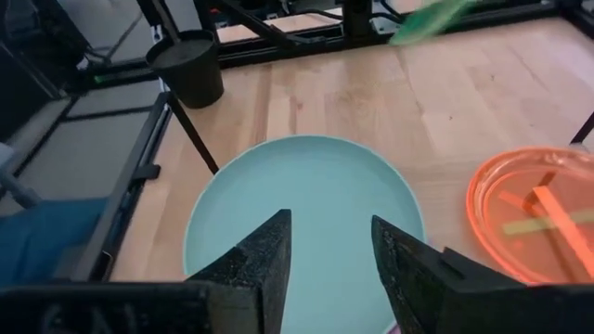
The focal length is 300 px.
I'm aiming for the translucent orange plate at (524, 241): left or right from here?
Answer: right
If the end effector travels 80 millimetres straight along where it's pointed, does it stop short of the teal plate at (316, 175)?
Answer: yes
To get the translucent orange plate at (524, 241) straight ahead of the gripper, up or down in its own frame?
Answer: down
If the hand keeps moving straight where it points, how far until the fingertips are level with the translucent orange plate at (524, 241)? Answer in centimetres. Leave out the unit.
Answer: 12.2
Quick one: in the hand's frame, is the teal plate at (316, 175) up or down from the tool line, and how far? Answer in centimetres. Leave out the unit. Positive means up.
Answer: -5.3
